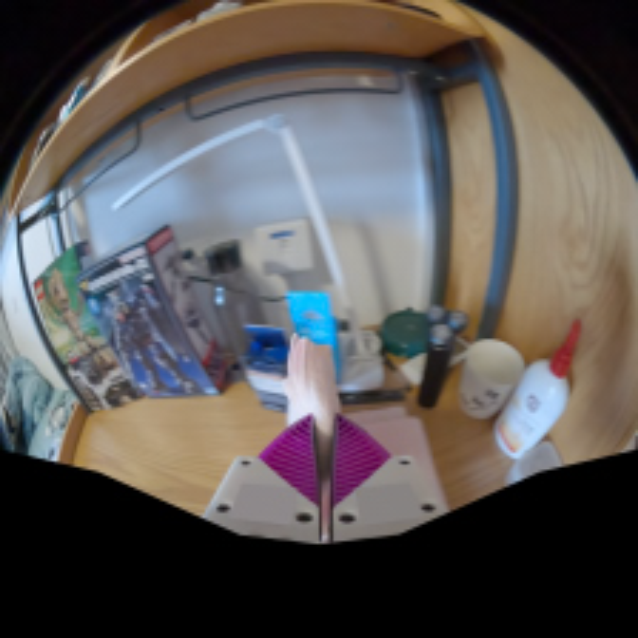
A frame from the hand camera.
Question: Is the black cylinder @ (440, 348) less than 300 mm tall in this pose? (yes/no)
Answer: yes

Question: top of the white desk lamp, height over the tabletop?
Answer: about 405 mm

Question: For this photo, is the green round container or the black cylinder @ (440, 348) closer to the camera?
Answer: the black cylinder

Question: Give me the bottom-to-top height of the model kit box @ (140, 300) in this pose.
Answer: about 295 mm

